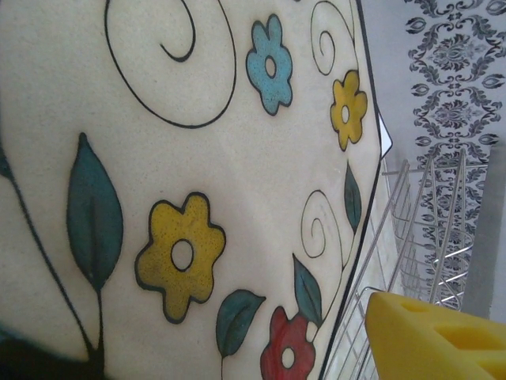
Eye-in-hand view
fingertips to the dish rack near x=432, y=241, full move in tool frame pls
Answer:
250 mm to the right, 173 mm down and 283 mm forward
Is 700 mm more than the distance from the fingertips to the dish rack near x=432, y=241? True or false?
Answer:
true
